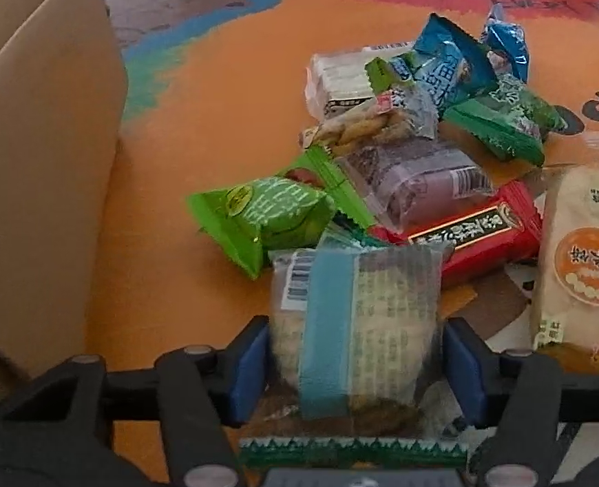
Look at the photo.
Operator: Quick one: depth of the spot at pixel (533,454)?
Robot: 6.4 centimeters
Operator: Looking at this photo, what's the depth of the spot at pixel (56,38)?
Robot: 15.3 centimeters
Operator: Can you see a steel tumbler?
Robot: No
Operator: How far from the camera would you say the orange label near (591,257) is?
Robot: 14.0 centimeters
